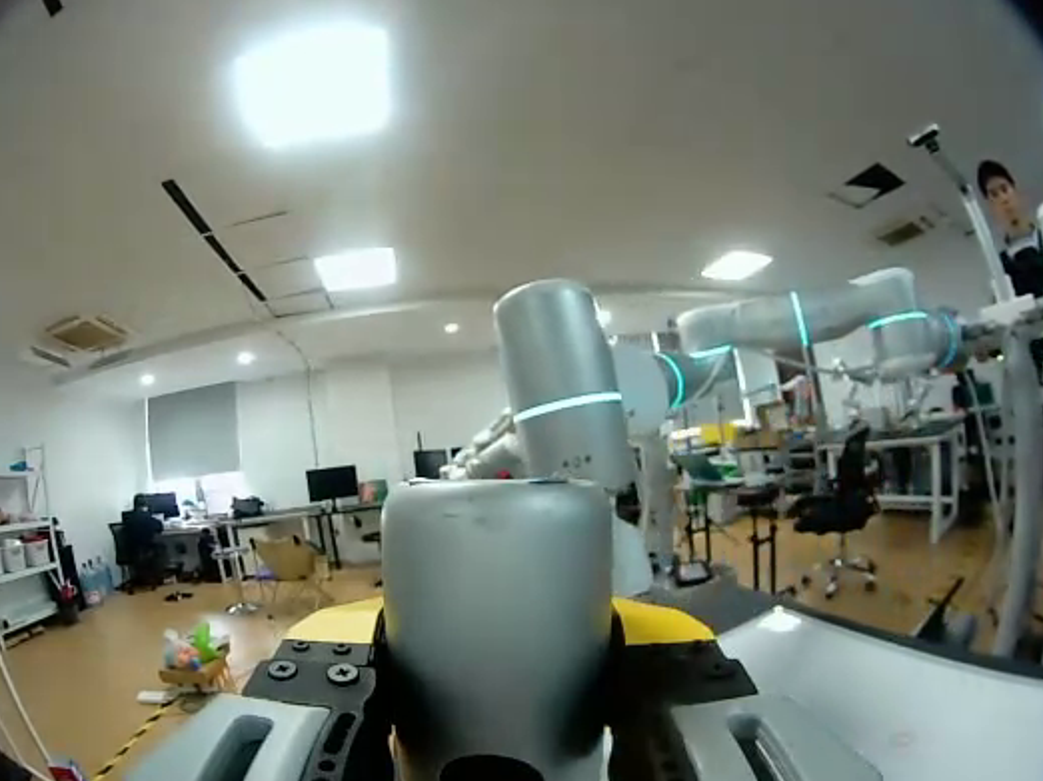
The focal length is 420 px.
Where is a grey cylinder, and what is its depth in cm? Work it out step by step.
Pixel: (558, 362)
Endpoints: (511, 400), (614, 377)
Size in the image = √((614 - 511)² + (400 - 377)²) = 106 px
Physical size ≈ 9.0 cm
Distance = focal length × physical size / size in the image = 420 × 9.0 / 106 = 35.7 cm
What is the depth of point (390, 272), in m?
3.116
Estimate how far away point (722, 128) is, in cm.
171.8
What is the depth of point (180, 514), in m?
4.168
